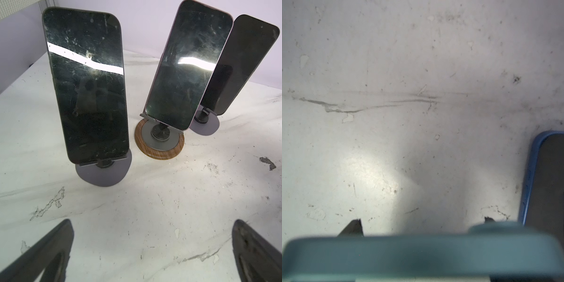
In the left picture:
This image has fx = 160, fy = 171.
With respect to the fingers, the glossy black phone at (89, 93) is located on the left.
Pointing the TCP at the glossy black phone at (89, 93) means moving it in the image up.
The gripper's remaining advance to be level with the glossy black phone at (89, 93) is 11.2 centimetres.
